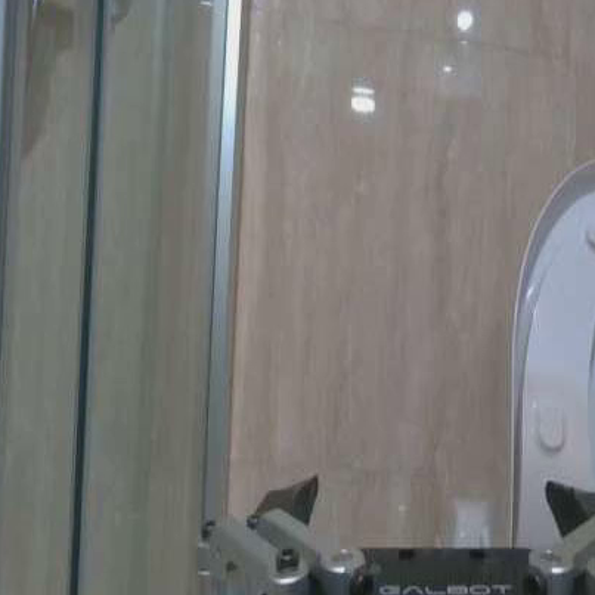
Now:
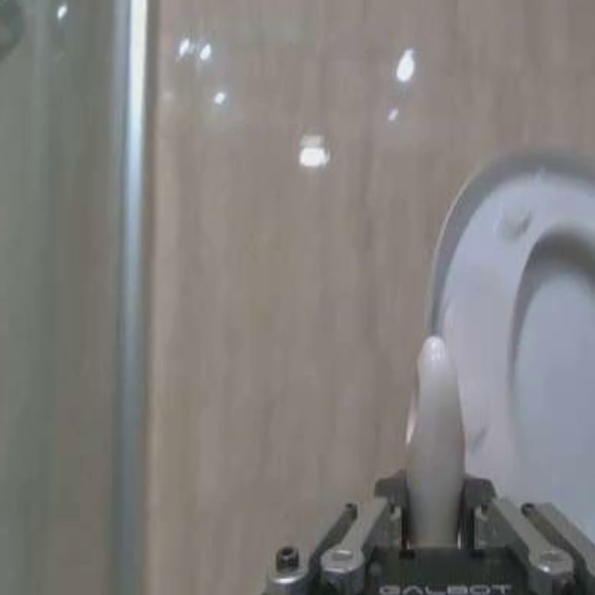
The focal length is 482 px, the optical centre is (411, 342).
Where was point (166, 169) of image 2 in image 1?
[255, 141]
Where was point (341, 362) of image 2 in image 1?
[412, 342]
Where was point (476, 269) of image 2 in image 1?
[559, 279]
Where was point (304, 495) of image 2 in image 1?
[373, 464]
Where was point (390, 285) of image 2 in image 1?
[462, 271]
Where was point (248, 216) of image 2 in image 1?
[331, 193]
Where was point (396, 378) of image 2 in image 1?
[463, 362]
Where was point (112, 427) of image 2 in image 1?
[207, 386]
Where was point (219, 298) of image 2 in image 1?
[301, 271]
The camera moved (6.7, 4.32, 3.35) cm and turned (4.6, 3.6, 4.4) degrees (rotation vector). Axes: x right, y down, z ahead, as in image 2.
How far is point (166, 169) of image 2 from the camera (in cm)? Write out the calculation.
In image 1: (255, 141)
Lens distortion: small, but non-square pixels can throw off triangulation
Estimated depth ≈ 78.2 cm
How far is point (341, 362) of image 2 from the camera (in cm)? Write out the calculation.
In image 1: (412, 342)
Lens distortion: small
Corrected for the turn = (412, 342) rotated by (-4.6, -3.6, -4.4) degrees = (383, 382)
Shift in x = 383 − 341 = 42 px
Pixels from centre = 383 − 411 = -28 px
Depth = (focal length × move right − pixels from centre × move ahead) / shift = (482 × 6.7 − (-28) × 3.35) / 42 = (3229.4 − (-93.8)) / 42 = 3323.2 / 42 = 79.1 cm
